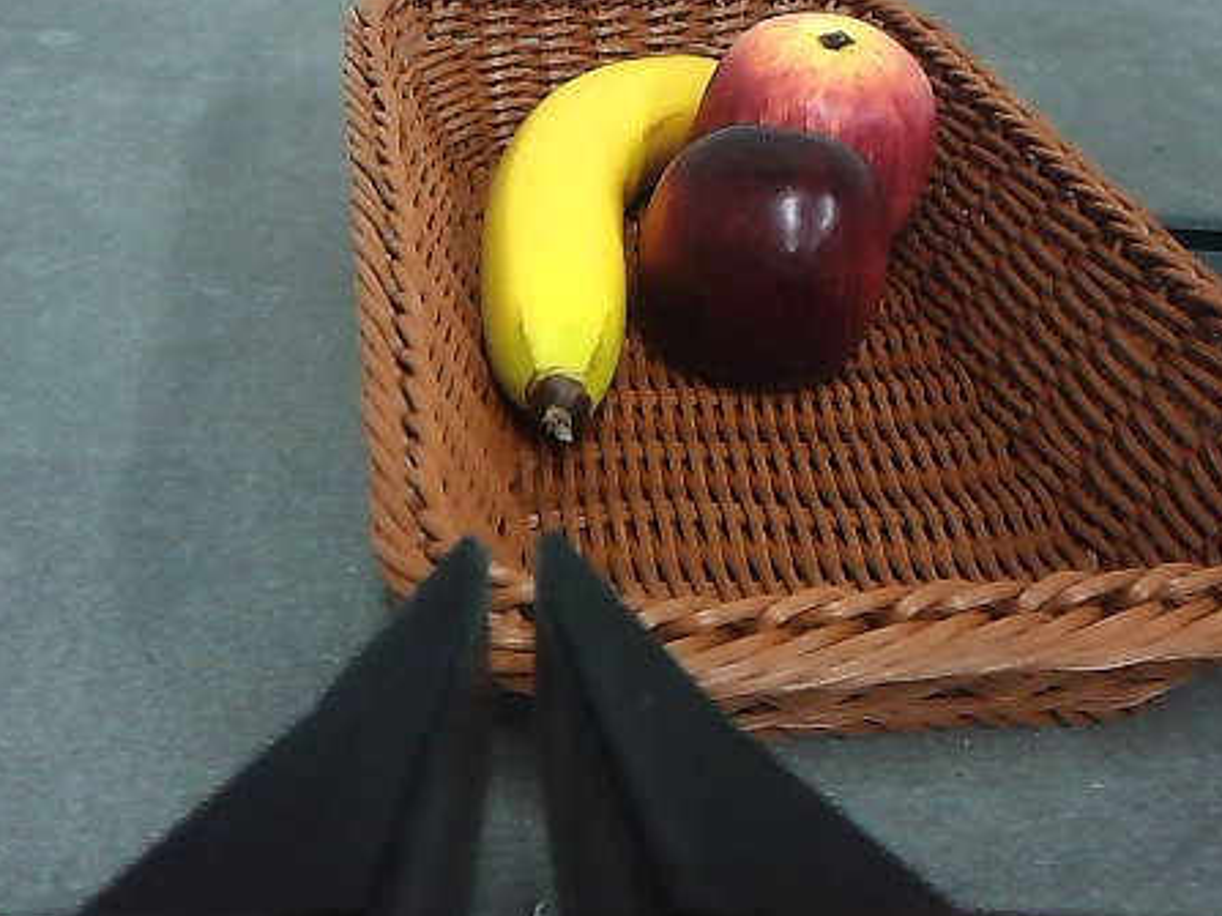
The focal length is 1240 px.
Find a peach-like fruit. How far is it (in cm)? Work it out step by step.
Position in the image: (821, 91)
Edges: (730, 48), (931, 159)
Size in pixels = √((931 − 730)² + (159 − 48)²) = 230 px
Actual size ≈ 6.4 cm
Depth = focal length × actual size / size in pixels = 1240 × 6.4 / 230 = 34.5 cm
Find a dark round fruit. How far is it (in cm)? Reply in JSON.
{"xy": [764, 255], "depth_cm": 29.6}
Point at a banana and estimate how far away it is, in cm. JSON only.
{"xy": [567, 233], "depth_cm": 31.3}
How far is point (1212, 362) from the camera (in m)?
0.27
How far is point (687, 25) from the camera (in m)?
0.43
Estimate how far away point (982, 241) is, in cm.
34.3
